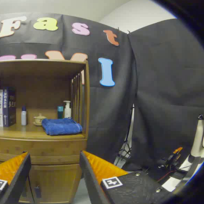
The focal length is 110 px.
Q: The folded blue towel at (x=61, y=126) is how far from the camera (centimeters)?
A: 47.1 centimeters.
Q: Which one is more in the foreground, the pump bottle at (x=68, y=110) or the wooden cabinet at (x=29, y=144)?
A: The wooden cabinet.
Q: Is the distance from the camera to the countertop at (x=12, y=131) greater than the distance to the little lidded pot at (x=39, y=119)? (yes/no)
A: No.
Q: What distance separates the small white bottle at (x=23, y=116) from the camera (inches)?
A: 22.1 inches.
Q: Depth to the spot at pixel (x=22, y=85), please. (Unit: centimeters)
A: 64.6 centimeters.
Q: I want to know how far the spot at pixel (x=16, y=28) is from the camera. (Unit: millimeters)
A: 600 millimeters.
